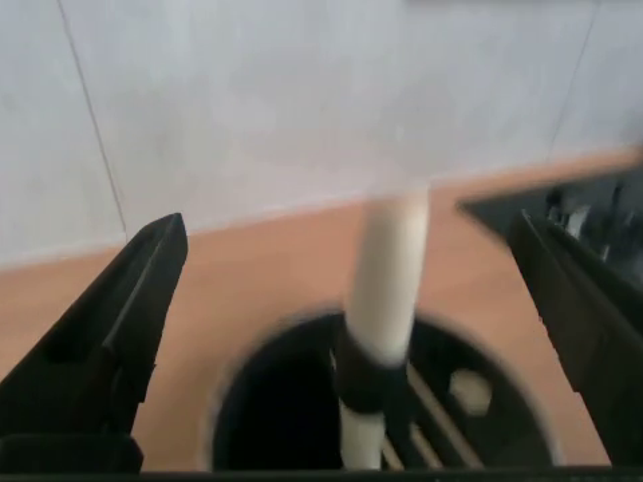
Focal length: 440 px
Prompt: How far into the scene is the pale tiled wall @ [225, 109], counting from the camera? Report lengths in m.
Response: Looks like 0.611 m.

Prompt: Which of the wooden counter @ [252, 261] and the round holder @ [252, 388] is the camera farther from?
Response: Looks like the wooden counter.

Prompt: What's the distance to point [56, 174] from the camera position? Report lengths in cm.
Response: 57.0 cm.

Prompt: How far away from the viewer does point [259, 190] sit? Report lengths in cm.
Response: The depth is 70.8 cm.

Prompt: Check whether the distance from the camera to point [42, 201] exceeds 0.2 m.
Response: Yep

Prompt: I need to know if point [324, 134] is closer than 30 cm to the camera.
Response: Nope

